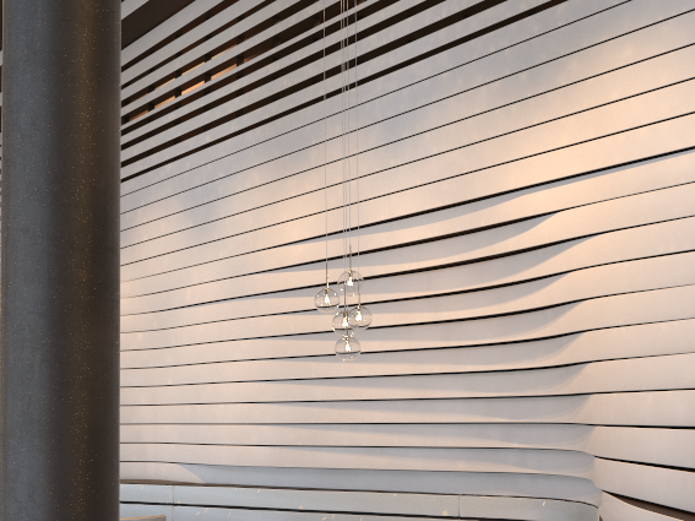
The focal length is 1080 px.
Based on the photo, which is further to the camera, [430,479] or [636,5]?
[430,479]

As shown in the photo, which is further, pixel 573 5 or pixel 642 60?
pixel 573 5

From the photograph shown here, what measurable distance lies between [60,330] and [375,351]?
4911 mm

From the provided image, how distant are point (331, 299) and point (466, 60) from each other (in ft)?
5.85

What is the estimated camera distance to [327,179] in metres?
8.28

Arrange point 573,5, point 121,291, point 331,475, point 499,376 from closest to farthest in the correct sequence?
point 573,5, point 499,376, point 331,475, point 121,291

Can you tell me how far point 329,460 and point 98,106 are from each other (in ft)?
18.0

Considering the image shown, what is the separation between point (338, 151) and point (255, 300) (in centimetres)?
162

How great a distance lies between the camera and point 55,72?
345 centimetres

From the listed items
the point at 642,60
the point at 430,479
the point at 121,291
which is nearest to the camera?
the point at 642,60

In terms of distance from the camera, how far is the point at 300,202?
856cm

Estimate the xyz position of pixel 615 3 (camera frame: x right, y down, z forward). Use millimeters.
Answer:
(1503, -1435, 6135)

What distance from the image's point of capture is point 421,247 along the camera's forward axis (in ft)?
24.8

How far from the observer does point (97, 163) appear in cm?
348

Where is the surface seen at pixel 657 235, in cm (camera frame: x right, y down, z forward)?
(165, -13, 575)

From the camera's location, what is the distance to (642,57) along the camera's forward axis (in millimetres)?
5946

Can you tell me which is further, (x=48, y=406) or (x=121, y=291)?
(x=121, y=291)

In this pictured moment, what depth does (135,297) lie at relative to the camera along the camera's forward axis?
10744 millimetres

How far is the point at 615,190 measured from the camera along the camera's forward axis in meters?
6.05

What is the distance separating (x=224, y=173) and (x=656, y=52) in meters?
4.61

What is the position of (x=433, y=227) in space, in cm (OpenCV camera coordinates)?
(58, -22, 734)

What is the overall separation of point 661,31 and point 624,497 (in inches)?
98.0

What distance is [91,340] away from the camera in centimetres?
339
